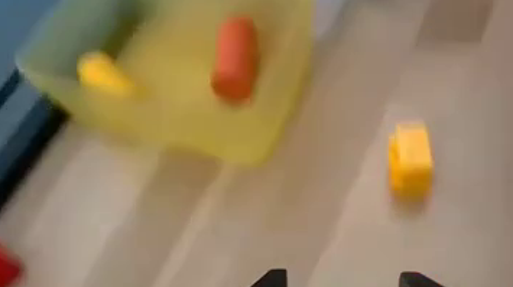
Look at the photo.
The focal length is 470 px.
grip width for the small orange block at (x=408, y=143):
1.0 inches
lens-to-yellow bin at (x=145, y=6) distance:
15.5 inches
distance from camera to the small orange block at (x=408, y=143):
11.2 inches
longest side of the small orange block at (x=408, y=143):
1.8 inches
